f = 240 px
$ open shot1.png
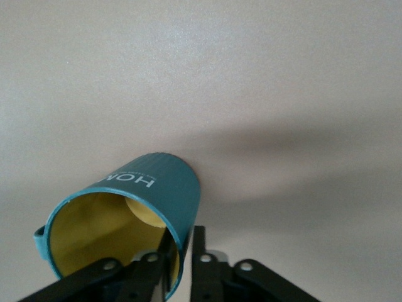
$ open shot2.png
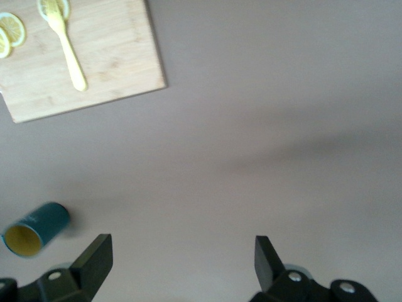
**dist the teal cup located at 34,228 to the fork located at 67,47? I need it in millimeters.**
Approx. 356 mm.

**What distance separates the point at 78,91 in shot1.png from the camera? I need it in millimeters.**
Approx. 216 mm.

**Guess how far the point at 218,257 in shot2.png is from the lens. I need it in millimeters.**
Approx. 569 mm.

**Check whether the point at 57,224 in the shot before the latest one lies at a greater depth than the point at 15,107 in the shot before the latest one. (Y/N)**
N.

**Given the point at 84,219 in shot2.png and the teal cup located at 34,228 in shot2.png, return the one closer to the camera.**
The teal cup located at 34,228 in shot2.png.

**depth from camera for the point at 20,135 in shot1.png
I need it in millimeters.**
Approx. 233 mm.

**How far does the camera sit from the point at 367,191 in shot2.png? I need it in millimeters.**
Approx. 494 mm.

